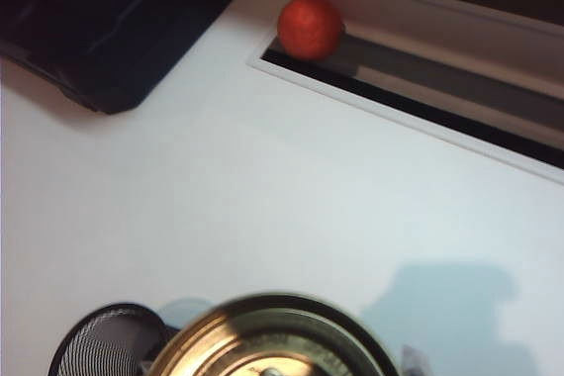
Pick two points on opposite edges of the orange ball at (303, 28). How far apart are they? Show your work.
Physical span: about 7.3 cm
Edge pixels: (277, 28), (343, 28)
Span in pixels = 343 - 277 = 66 px
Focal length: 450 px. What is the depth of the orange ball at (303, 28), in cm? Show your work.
Depth = focal length * physical span / span in pixels = 450 * 7.3 / 66 = 49.8 cm
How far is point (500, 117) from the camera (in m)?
0.43
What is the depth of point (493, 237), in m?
0.38
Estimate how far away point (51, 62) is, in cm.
48.3
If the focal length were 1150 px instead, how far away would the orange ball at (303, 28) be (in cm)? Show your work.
Depth = focal length * physical span / span in pixels = 1150 * 7.3 / 66 = 127.2 cm
